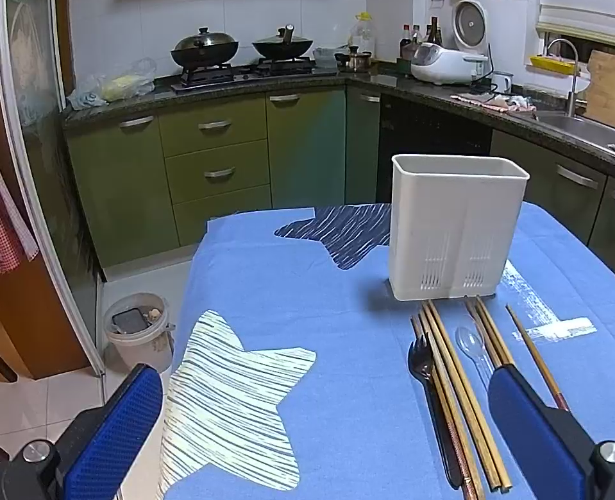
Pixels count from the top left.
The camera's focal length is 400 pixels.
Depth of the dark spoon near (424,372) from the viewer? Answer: I'd say 0.351 m.
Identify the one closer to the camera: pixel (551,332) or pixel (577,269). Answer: Pixel (551,332) is nearer the lens.
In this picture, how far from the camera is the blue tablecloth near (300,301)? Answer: I'd estimate 0.457 m.
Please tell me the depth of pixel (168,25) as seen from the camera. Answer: Depth: 1.740 m.
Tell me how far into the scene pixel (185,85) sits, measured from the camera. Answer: Depth: 1.623 m.
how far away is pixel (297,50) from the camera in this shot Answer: The camera is 1.764 m from pixel (297,50).
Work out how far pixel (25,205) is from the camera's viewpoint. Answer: Around 0.889 m.
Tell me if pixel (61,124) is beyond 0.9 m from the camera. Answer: Yes
